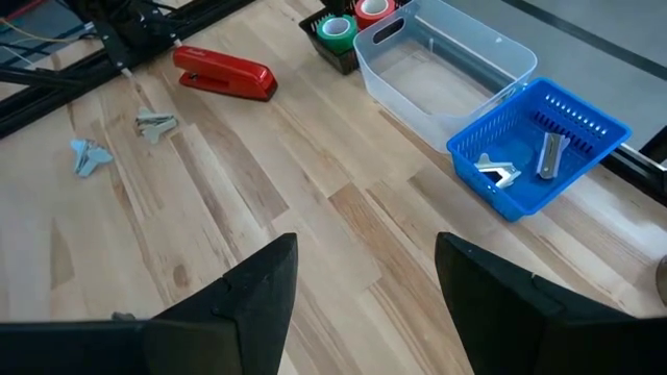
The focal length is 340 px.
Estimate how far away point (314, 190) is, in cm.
43.8
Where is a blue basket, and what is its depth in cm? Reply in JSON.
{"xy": [543, 109], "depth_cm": 41.0}
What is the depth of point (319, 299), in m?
0.368
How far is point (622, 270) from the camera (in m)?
0.335
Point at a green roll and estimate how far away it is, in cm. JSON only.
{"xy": [337, 27], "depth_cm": 52.3}
